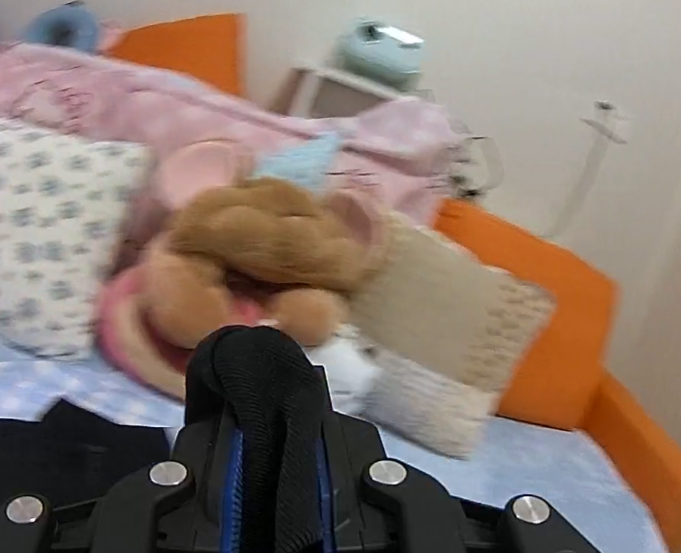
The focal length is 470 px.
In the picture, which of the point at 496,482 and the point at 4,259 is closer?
the point at 4,259

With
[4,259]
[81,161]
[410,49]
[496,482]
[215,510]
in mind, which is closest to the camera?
[215,510]

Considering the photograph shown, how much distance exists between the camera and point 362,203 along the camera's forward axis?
2.627ft

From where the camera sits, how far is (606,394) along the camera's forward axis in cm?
100.3

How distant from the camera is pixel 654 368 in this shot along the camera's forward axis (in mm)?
1613

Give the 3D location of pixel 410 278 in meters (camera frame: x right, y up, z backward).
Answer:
(0.120, -0.004, -0.798)

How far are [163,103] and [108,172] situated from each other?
0.611ft

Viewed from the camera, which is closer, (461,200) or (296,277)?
(296,277)

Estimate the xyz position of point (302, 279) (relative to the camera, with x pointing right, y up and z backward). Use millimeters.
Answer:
(-59, -5, -722)

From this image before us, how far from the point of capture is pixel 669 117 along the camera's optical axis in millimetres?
1187

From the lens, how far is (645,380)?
5.316ft

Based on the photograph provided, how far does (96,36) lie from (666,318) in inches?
84.59

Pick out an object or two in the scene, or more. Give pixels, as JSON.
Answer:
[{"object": "sleeve cuff", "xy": [258, 366]}]

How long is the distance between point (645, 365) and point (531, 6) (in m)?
1.412

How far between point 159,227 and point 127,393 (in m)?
0.314

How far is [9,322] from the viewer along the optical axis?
0.600 meters

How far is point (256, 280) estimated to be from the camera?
72.3 cm

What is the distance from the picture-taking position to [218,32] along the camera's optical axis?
3.175 feet
